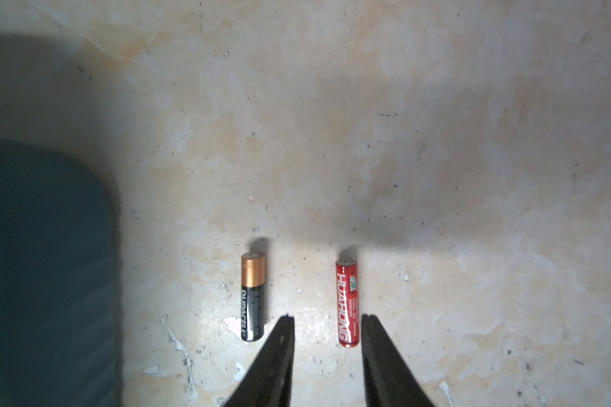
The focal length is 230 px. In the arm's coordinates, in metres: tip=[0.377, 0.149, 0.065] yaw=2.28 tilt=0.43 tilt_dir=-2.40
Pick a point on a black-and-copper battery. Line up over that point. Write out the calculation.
Black-and-copper battery: pixel (253, 260)
Where the gripper would land: (325, 282)
Offset right in the picture ≈ -0.042 m
Offset up in the picture ≈ 0.017 m
Picture right, in the arm's axes = (cos(yaw), sin(yaw)) = (cos(2.28), sin(2.28)) = (-0.651, 0.759)
Picture up, in the arm's axes = (-sin(yaw), cos(yaw)) = (-0.759, -0.651)
Move = offset right · picture right + offset up · picture up = -0.042 · (-0.651, 0.759) + 0.017 · (-0.759, -0.651) = (0.014, -0.043) m
New position = tip + move = (0.377, 0.149) + (0.014, -0.043) = (0.391, 0.106) m
Distance to move = √(0.014² + (-0.043)²) = 0.045 m
Lined up before the move (within 0.02 m)? 0.045 ≥ 0.02, so no
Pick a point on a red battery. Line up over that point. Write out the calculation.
Red battery: pixel (346, 265)
Where the gripper would land: (325, 282)
Offset right in the picture ≈ 0.012 m
Offset up in the picture ≈ 0.014 m
Picture right, in the arm's axes = (cos(yaw), sin(yaw)) = (cos(2.28), sin(2.28)) = (-0.651, 0.759)
Picture up, in the arm's axes = (-sin(yaw), cos(yaw)) = (-0.759, -0.651)
Move = offset right · picture right + offset up · picture up = 0.012 · (-0.651, 0.759) + 0.014 · (-0.759, -0.651) = (-0.018, 0.000) m
New position = tip + move = (0.377, 0.149) + (-0.018, 0.000) = (0.359, 0.149) m
Distance to move = √((-0.018)² + 0.000²) = 0.018 m
Lined up before the move (within 0.02 m)? 0.018 < 0.02, so yes
